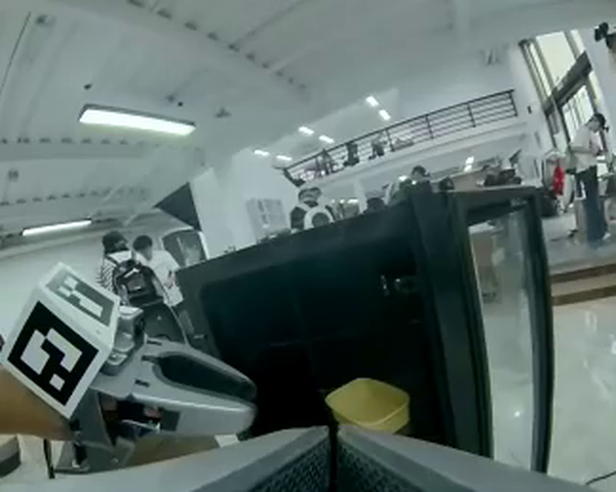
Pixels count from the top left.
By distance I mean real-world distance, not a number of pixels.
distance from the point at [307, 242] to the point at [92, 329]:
25.3 centimeters.
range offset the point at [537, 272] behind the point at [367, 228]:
12.3 centimeters.
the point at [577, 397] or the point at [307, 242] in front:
The point at [307, 242].
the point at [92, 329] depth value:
15.5 centimeters.
